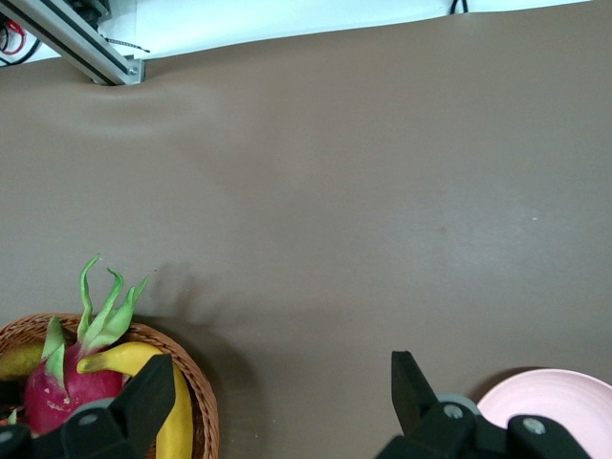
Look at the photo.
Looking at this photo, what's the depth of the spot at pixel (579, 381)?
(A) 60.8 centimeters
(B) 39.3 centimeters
(B)
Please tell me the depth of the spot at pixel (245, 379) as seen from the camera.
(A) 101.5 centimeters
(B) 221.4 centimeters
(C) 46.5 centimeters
(C)
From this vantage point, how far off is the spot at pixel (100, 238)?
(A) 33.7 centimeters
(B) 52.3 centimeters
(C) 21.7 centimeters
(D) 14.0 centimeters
(B)
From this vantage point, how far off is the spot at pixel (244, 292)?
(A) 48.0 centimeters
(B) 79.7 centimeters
(A)
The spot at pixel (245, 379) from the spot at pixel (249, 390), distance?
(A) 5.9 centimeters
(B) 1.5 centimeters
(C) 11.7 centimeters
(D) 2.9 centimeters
(B)
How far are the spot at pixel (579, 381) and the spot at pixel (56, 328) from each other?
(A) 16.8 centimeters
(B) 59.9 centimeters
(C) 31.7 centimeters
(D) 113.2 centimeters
(B)
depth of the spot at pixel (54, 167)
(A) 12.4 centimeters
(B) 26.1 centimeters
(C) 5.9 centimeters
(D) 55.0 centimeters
(D)
